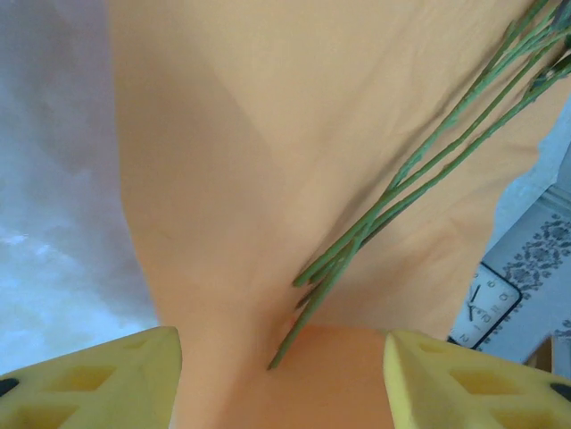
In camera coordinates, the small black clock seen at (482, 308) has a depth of 58 centimeters.
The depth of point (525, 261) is 72 centimeters.
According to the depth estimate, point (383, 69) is 21 centimeters from the camera.
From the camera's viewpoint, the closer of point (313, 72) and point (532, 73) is point (313, 72).
